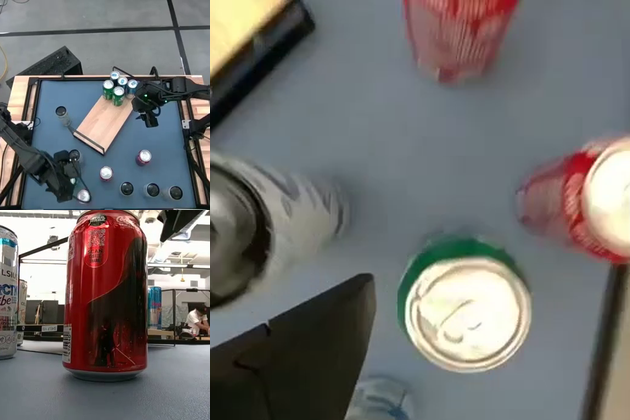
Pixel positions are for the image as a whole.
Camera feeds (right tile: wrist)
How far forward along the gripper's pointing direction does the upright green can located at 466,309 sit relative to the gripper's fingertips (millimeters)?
52 mm
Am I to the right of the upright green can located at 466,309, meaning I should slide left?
yes
